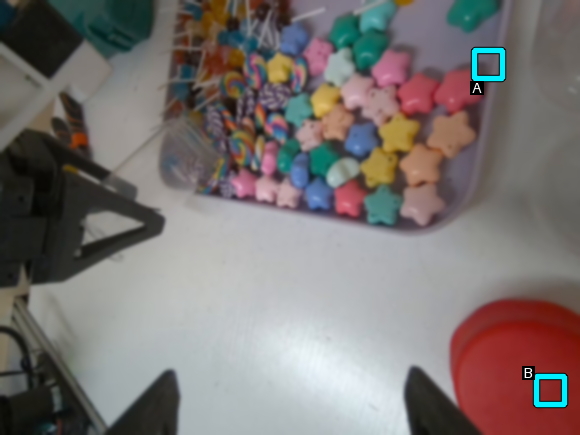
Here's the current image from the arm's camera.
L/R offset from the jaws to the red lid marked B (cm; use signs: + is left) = -11.1
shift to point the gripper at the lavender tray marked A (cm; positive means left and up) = (-11.3, 9.2)
